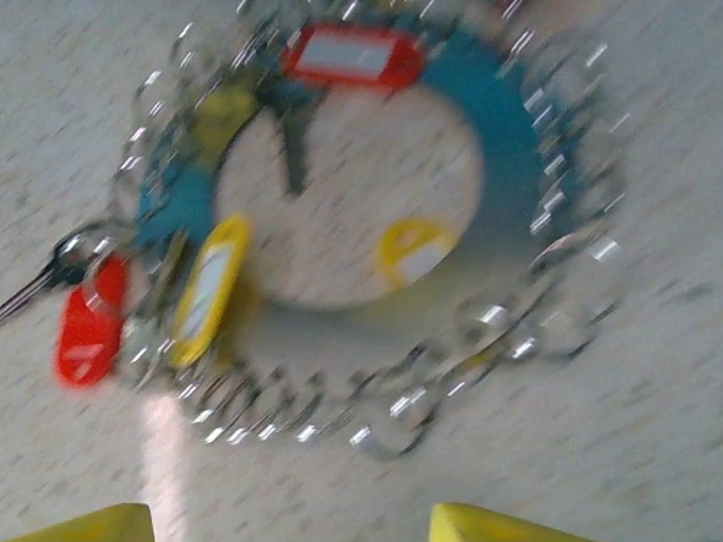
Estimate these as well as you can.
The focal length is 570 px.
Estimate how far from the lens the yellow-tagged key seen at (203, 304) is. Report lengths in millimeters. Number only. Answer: 168
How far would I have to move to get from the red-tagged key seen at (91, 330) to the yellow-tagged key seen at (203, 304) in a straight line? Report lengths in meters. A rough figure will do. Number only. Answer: 0.04
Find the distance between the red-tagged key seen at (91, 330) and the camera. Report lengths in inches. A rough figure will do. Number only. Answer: 7
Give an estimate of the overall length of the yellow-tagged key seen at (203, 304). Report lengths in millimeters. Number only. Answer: 50
